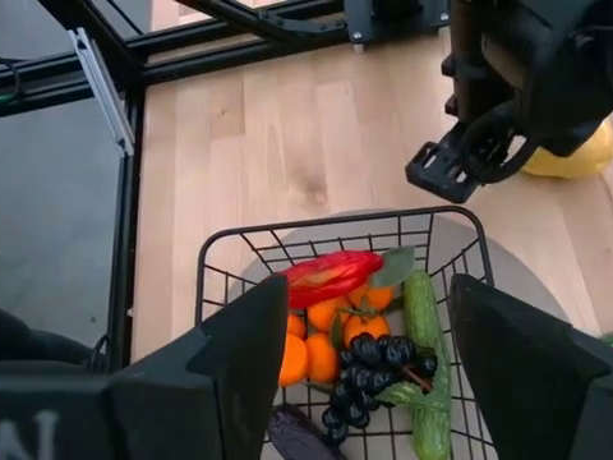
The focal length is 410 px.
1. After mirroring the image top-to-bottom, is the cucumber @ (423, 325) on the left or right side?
right
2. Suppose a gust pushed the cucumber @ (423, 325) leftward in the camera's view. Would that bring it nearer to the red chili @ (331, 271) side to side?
yes
